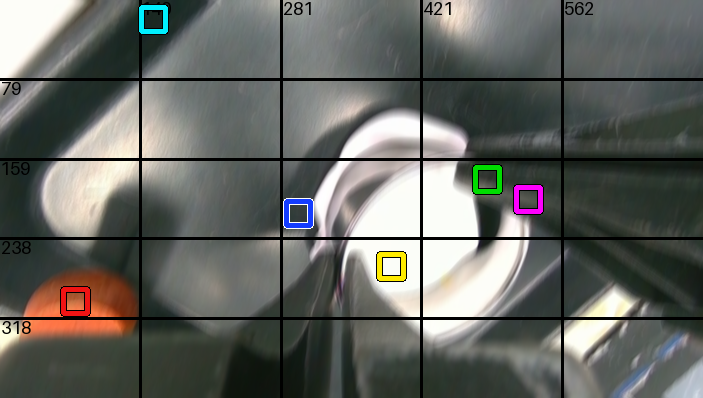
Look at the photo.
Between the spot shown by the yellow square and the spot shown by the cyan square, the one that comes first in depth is the spot shown by the cyan square.
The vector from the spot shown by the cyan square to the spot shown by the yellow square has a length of 12 cm.
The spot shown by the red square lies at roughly 10 cm from the camera.
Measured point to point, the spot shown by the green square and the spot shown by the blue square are 8 cm apart.
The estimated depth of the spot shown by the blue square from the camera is 16 cm.
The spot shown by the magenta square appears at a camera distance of 12 cm.
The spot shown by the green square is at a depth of 13 cm.
